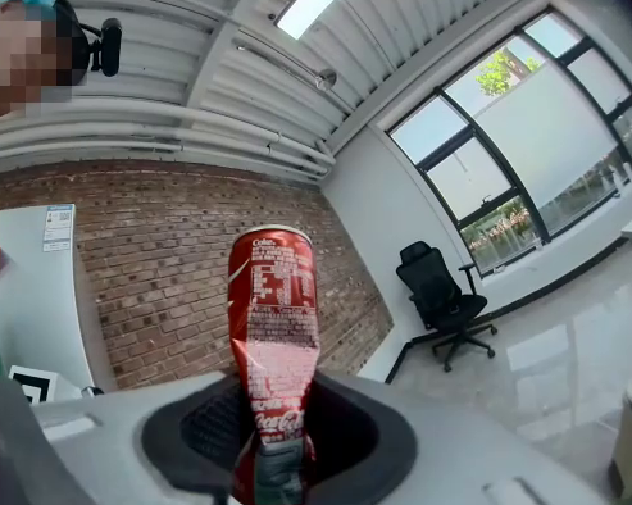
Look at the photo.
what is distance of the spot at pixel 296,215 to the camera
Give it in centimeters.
193 cm

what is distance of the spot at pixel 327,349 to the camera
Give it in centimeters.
134 cm

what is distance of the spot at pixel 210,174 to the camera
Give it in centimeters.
141 cm

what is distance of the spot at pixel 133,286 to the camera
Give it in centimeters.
67 cm

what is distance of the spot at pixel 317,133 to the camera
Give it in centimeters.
227 cm

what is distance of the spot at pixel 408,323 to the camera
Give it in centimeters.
221 cm

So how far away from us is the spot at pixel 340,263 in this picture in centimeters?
204 cm

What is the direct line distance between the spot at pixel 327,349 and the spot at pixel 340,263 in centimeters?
94 cm

